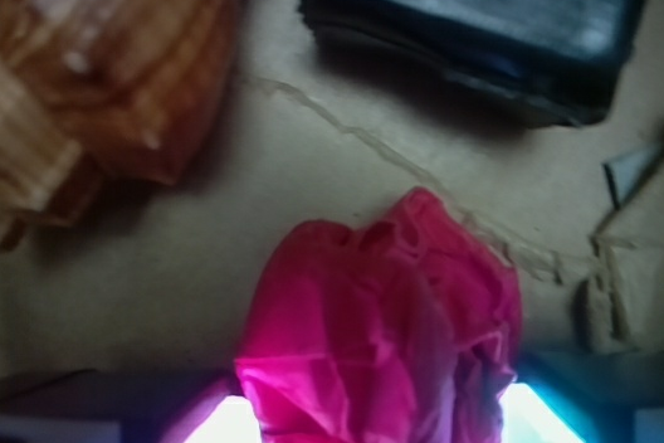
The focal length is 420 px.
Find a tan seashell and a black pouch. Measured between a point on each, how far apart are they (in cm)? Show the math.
Tan seashell: pixel (88, 81), depth ~ 3.8 cm
Black pouch: pixel (478, 3), depth ~ 4.6 cm
Difference in the image plane ~ 4.1 cm
Depth difference = 4.6 - 3.8 = 0.8 cm
Straight-line distance = sqrt(difference in the image plane**2 + depth difference**2) = sqrt(4.1**2 + 0.8**2) = 4.2 cm
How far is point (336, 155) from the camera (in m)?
0.072
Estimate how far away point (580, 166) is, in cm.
7.4
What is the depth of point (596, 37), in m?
0.047
